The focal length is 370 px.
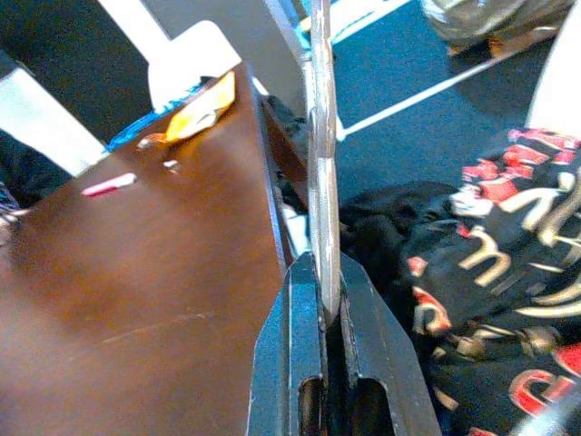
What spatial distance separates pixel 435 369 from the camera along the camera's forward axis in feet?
1.036

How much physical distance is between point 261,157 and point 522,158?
23.1 cm

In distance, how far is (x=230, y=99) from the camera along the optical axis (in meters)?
0.529

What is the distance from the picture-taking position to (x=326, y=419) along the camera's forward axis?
0.067 metres

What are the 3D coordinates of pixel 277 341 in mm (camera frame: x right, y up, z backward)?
(-2, -25, -72)

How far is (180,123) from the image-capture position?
59.7 cm

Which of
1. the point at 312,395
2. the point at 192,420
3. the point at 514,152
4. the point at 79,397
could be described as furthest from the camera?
the point at 514,152

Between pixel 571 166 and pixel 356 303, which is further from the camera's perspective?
pixel 571 166

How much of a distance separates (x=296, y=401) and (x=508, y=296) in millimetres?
273

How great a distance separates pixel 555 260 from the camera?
0.262 meters

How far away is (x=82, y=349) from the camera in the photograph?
0.292 meters

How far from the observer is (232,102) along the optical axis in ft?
1.808

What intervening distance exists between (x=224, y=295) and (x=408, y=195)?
13.96 inches

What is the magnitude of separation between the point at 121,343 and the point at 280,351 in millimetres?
244

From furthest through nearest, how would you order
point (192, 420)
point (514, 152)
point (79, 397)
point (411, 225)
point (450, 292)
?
1. point (411, 225)
2. point (514, 152)
3. point (450, 292)
4. point (79, 397)
5. point (192, 420)

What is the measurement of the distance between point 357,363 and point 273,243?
19.0cm

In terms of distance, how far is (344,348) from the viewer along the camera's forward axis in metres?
0.073

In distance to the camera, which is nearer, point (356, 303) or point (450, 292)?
point (356, 303)

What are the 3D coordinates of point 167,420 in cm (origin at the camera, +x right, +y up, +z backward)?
(-6.6, -11.1, -19.8)

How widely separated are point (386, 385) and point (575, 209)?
0.277 metres

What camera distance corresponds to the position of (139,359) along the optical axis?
9.70 inches

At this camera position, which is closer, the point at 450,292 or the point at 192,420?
the point at 192,420

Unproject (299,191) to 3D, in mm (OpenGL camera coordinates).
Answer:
(20, 48, -792)
